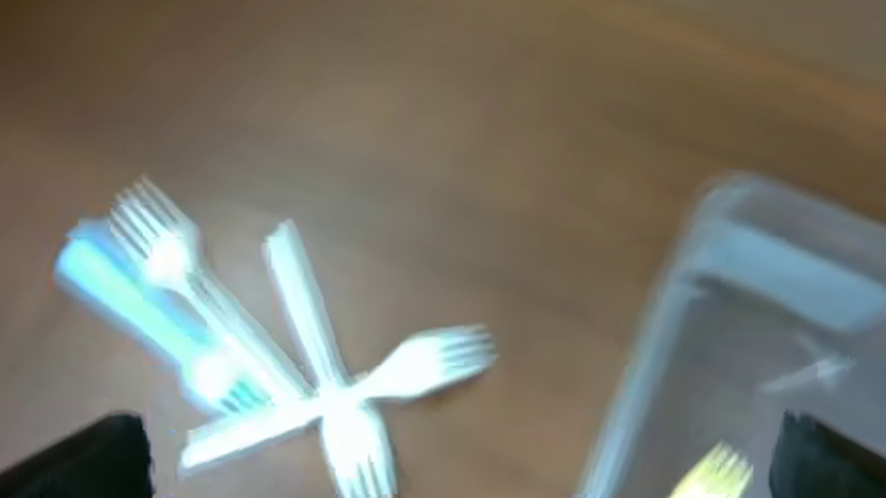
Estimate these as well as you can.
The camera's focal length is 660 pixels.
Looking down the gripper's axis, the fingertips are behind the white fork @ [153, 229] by 10.6 inches.
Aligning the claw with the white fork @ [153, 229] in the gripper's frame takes 7.3 inches to the left and 4.1 inches down.
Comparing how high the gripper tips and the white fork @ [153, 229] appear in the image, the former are lower.
